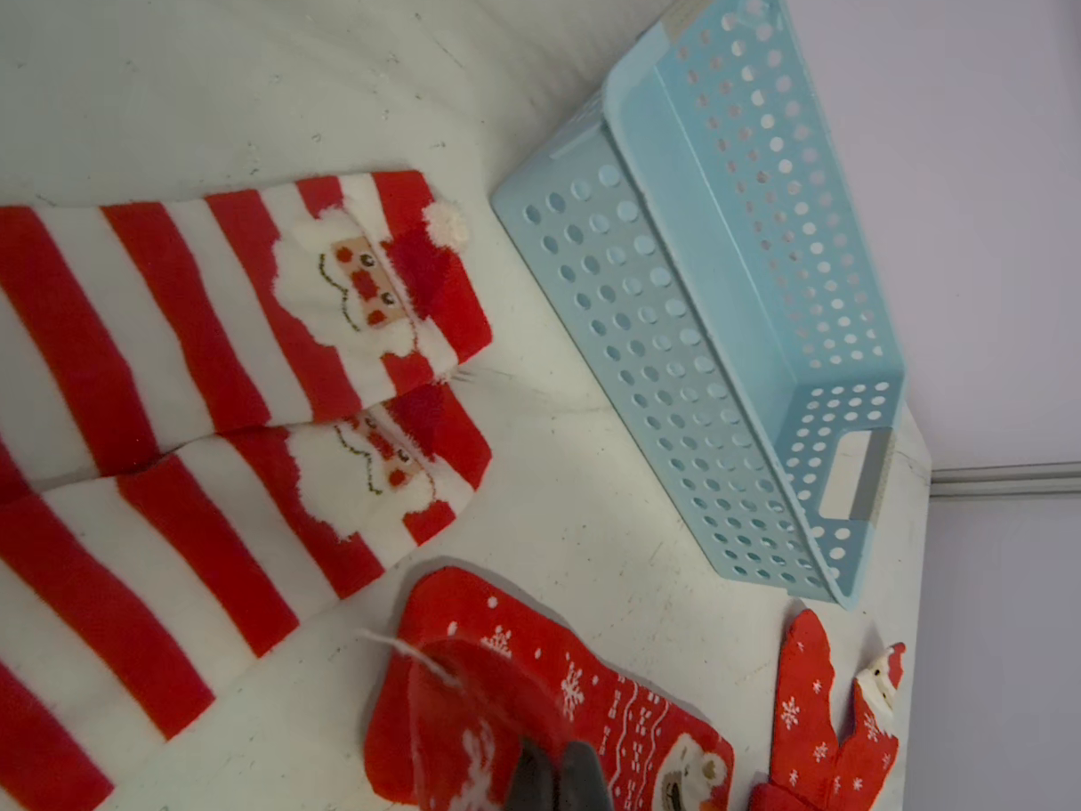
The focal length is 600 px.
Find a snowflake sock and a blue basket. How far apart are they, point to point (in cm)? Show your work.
Snowflake sock: at (666, 758), depth ≈ 33.3 cm
Blue basket: at (713, 176), depth ≈ 41.1 cm
Gap across the image ≈ 33.8 cm
Depth gap = 41.1 - 33.3 = 7.8 cm
Total distance = √(gap across the image² + depth gap²) = √(33.8² + 7.8²) = 34.7 cm
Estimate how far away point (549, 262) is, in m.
0.282
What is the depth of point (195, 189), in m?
0.196
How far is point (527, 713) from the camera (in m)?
0.097
